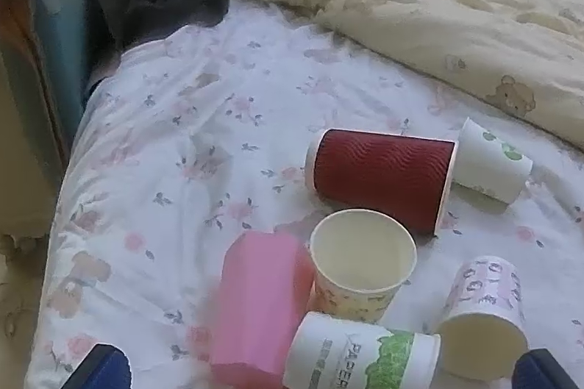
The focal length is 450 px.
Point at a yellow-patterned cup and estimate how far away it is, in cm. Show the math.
Location: (362, 264)
Endpoints: (309, 255), (410, 275)
Span in pixels = sqrt((410 - 309)**2 + (275 - 255)**2) = 103 px
True span ~ 6.7 cm
Distance = focal length * true span / span in pixels = 450 * 6.7 / 103 = 29.3 cm
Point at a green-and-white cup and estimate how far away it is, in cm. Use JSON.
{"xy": [360, 373], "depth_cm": 24.3}
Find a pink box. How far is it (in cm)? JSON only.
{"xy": [255, 312], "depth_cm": 27.6}
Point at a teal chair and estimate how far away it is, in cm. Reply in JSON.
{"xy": [45, 20], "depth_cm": 39.1}
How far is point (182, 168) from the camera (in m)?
0.442
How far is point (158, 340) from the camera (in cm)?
30.5
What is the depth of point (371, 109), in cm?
55.2
